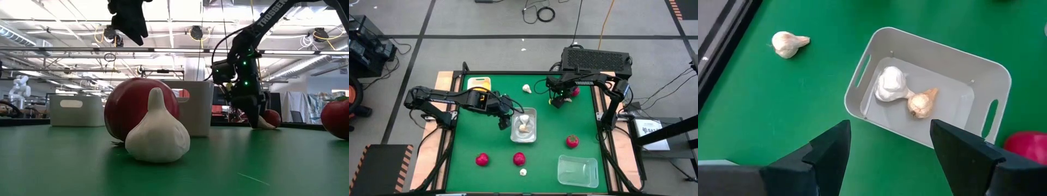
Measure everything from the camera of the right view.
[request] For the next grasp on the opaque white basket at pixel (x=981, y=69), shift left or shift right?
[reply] It's right for the opaque white basket at pixel (x=981, y=69).
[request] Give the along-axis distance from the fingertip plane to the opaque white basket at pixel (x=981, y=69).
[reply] 15.7 centimeters.
